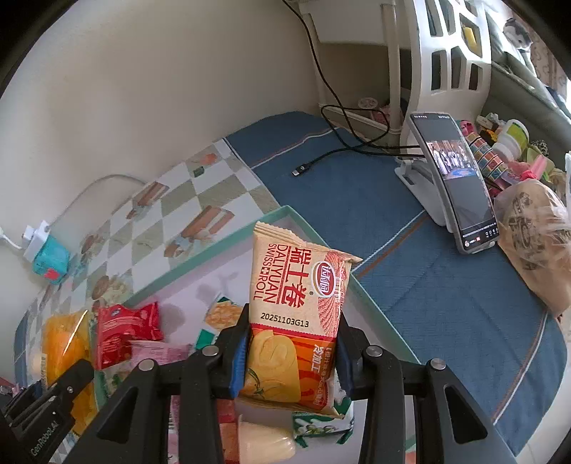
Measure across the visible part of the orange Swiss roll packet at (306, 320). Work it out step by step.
Actual size: about 4.0 cm
Endpoints: (249, 311), (338, 326)
Apparent size = sqrt((338 - 249)^2 + (326 - 311)^2) = 90 px
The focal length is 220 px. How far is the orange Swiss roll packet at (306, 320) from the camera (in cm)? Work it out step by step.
Depth = focal length * actual size / apparent size = 220 * 4.0 / 90 = 9.8 cm
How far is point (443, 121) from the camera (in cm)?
17.7
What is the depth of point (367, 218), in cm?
22.8
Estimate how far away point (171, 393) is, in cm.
6.1
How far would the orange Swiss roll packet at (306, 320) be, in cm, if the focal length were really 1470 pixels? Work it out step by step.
Depth = focal length * actual size / apparent size = 1470 * 4.0 / 90 = 65.3 cm
